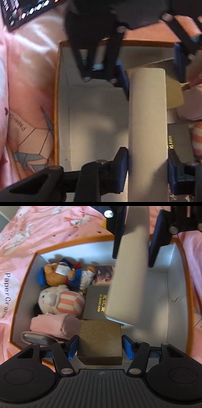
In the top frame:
Estimate, in the real 3D scene, the distance from the bronze-brown square box near (176, 93) to the long beige box near (148, 116). I need it in mm. A rough figure will do. Just the number.
=> 117
Depth reading at the spot at (102, 85) in mm? A rough figure will do. Just the number.
=> 338
As seen in the photo, which lies farther from the camera: the bronze-brown square box near (176, 93) or the spot at (185, 141)?
=> spot at (185, 141)
